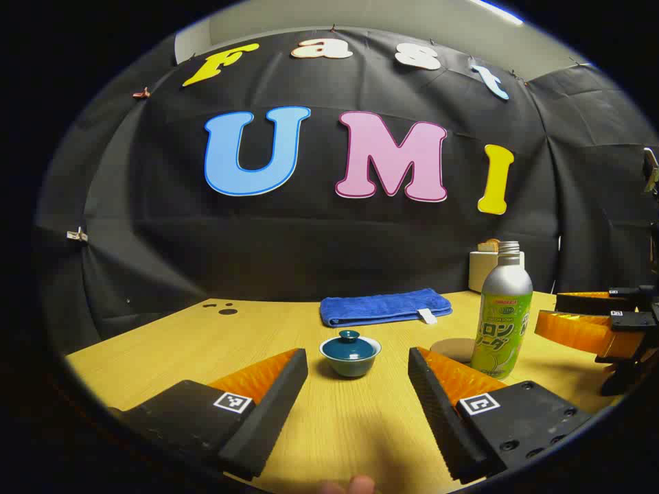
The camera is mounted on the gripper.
more distant of the pale wooden table at [195, 343] / the small teal ceramic teacup at [350, 355] - the pale wooden table
d(the small teal ceramic teacup at [350, 355], the round brown coaster at [454, 348]) - 19.3 cm
the round brown coaster at [454, 348] camera distance - 28.0 cm
the point at [329, 313] or the point at [443, 388] nearer camera - the point at [443, 388]
estimated depth of the folded blue towel at [386, 305] - 50.8 cm
farther object (the point at [250, 205] | the point at [213, 374]) - the point at [250, 205]
the point at [420, 167] camera distance - 58.7 cm
